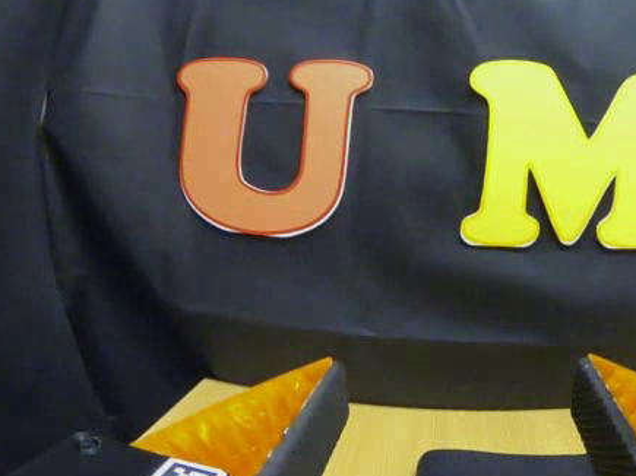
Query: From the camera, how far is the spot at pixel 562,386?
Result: approximately 659 mm
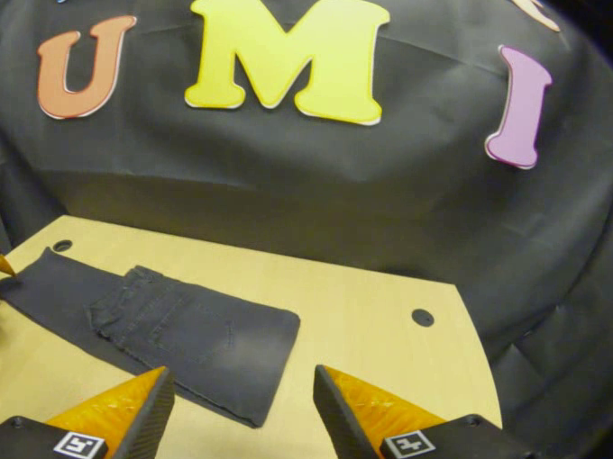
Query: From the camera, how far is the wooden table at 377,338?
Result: approximately 485 mm
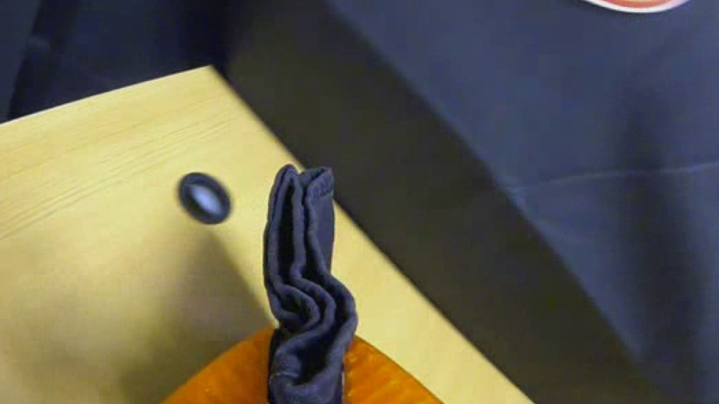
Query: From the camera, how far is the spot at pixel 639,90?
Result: approximately 292 mm
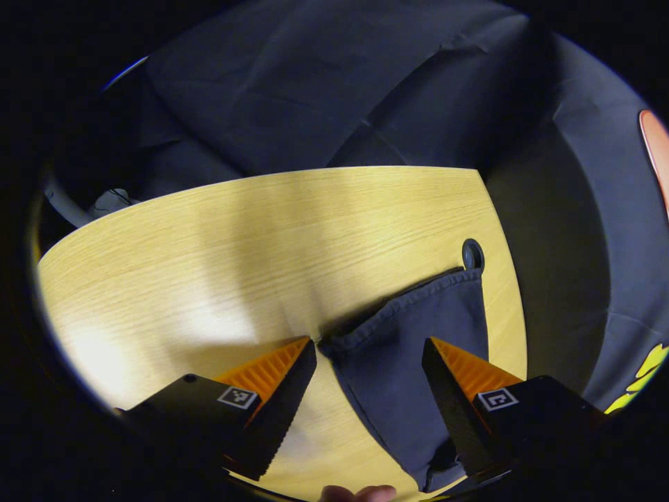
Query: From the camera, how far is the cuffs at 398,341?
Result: approximately 181 mm
